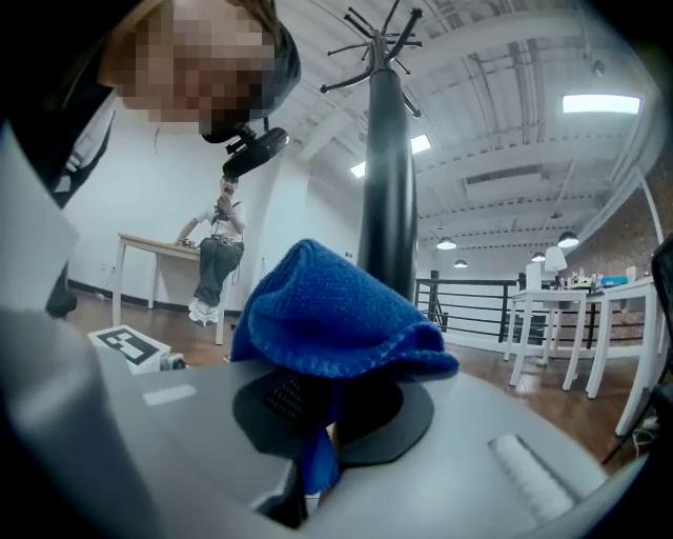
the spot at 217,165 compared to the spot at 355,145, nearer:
The spot at 217,165
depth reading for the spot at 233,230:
1.36 m
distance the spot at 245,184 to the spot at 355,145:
1.91 m
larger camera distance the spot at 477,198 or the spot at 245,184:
The spot at 477,198
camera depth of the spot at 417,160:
2.38 m
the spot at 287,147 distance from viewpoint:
2.24 m
